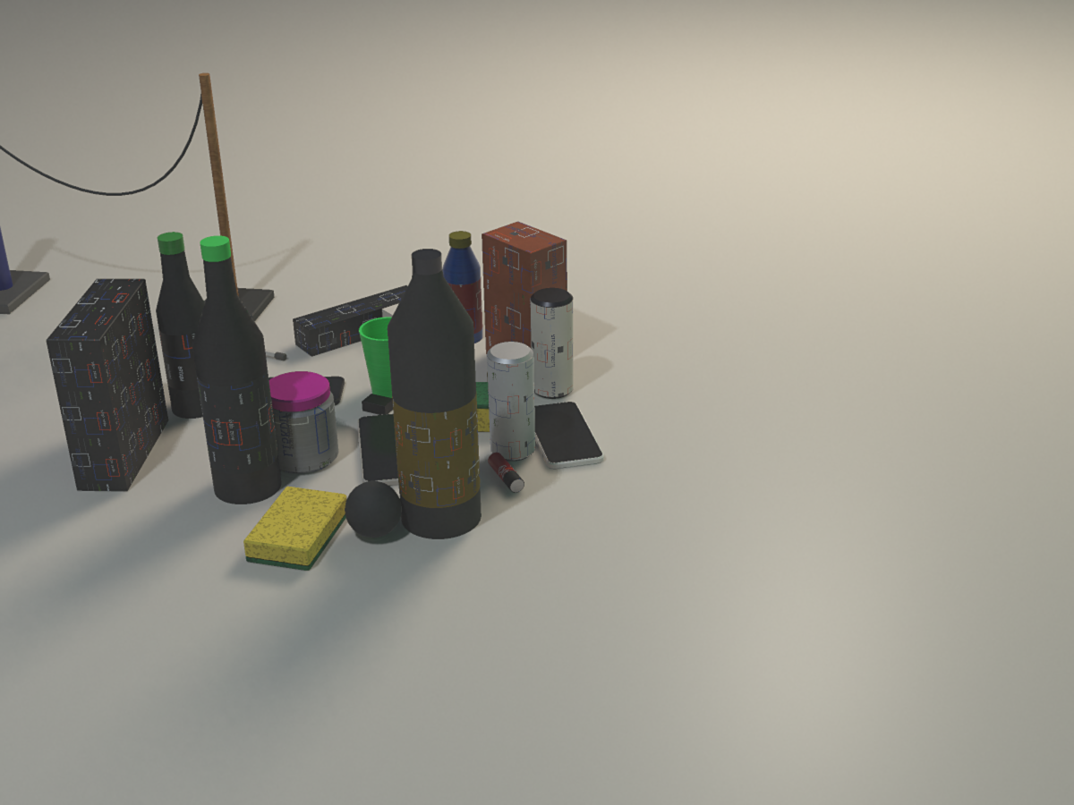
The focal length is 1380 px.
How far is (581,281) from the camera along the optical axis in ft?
6.812

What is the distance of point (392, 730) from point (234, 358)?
0.457 meters

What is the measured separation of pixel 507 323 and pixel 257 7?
2243 mm

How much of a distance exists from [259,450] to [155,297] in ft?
2.037

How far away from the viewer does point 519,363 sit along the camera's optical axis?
1556 mm

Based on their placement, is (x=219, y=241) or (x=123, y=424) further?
(x=123, y=424)

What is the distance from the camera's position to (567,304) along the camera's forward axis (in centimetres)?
169.5

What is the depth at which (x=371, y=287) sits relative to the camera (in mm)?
2067

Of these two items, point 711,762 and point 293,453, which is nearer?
point 711,762

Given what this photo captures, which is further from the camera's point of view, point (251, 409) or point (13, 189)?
point (13, 189)

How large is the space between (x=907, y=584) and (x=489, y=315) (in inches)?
26.98

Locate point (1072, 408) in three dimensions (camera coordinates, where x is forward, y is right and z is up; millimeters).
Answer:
(1711, 664, -7)

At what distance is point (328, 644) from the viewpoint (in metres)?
1.326

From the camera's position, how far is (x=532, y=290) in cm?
174.7

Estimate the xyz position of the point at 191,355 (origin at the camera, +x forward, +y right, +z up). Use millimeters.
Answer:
(1682, -421, 57)

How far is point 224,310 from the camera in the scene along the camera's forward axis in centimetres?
145.3

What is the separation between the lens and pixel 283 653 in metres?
1.316

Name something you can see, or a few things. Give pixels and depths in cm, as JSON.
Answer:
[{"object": "block", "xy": [377, 404], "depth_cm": 171.7}, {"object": "jar", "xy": [303, 421], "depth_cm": 156.4}]
